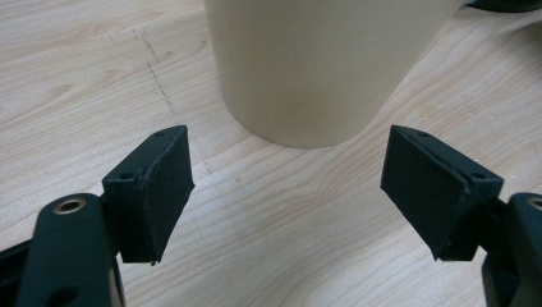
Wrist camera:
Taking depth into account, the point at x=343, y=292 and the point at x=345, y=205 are 2.1 inches apart.
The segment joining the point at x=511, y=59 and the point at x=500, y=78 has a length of 1.4 inches.
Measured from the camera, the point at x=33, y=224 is 6.5 inches away.
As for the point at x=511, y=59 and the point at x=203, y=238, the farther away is the point at x=511, y=59.
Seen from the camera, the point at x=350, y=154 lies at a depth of 8.0 inches.
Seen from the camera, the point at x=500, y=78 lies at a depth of 9.9 inches.
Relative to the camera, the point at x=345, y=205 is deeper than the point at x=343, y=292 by 1.0 inches.
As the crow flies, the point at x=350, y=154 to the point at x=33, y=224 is 8.2 inches.
